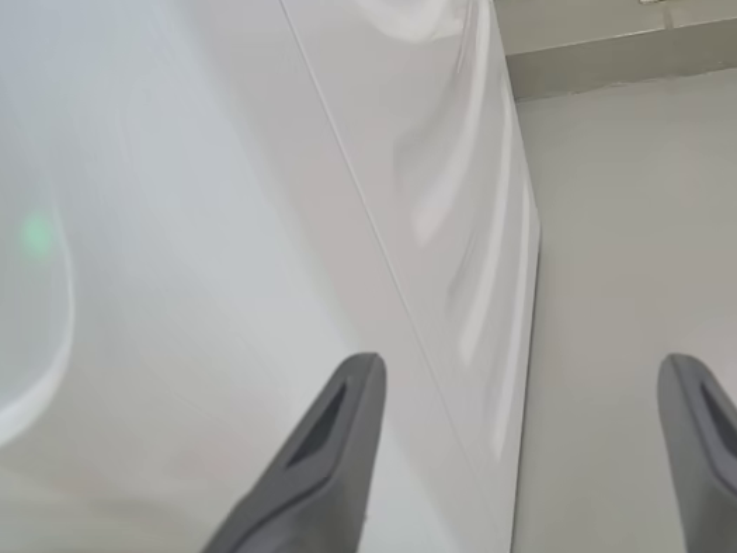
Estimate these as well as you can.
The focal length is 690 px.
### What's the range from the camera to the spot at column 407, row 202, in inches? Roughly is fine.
14in

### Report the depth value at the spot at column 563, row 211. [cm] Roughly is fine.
80cm

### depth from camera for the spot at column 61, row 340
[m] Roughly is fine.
0.32m

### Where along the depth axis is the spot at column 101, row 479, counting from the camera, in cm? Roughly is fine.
39cm

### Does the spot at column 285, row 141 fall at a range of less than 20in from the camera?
yes

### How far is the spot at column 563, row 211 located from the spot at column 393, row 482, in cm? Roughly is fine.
55cm

